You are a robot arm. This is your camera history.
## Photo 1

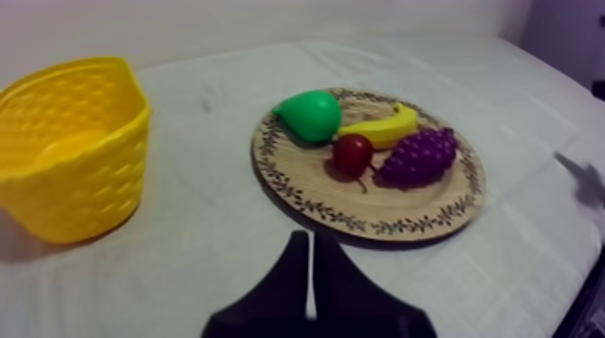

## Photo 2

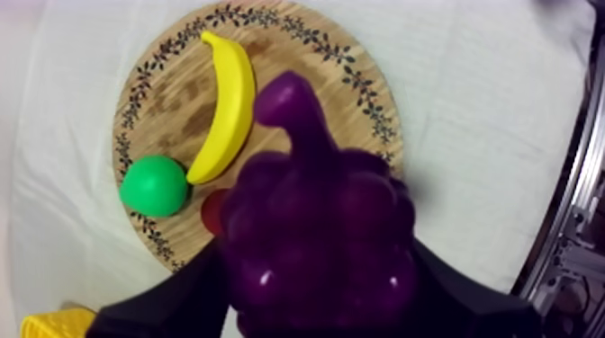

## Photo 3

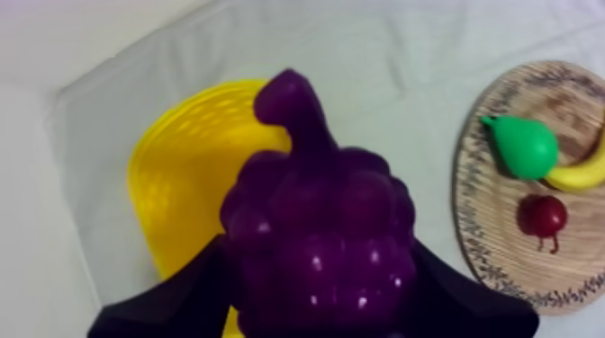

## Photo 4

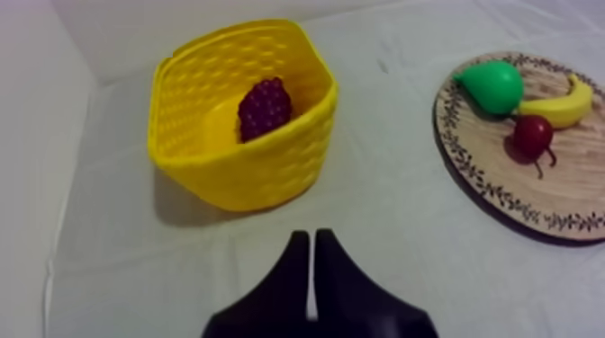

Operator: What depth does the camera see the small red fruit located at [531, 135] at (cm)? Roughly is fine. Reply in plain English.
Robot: In this image, the depth of the small red fruit located at [531, 135] is roughly 33 centimetres.
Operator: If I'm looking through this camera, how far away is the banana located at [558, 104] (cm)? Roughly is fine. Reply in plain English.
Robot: Measured from the camera, the banana located at [558, 104] is 35 centimetres away.
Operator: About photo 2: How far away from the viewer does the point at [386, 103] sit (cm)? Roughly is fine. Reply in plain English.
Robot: From the lens, the point at [386, 103] is about 31 centimetres away.
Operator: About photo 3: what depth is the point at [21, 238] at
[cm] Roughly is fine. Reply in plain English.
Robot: The distance from the camera to the point at [21, 238] is 36 centimetres.
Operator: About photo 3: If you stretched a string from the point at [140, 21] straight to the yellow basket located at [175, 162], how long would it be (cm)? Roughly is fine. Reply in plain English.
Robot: The distance of the point at [140, 21] from the yellow basket located at [175, 162] is about 22 centimetres.
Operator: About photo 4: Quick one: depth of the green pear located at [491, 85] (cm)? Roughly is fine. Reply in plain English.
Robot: The camera's distance to the green pear located at [491, 85] comes out to 37 centimetres.
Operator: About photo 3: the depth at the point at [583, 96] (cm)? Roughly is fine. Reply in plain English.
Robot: The camera sees the point at [583, 96] at a depth of 34 centimetres.
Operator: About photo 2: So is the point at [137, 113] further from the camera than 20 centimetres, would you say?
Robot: yes
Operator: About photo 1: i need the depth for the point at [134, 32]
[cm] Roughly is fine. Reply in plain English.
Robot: From the look of it, the point at [134, 32] is 56 centimetres from the camera.
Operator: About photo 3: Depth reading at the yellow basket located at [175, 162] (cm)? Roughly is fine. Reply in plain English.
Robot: Relative to the camera, the yellow basket located at [175, 162] sits at a depth of 39 centimetres.
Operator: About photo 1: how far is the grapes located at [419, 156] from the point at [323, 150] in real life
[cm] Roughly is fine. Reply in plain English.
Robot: A string stretched from the point at [323, 150] to the grapes located at [419, 156] would measure 13 centimetres.
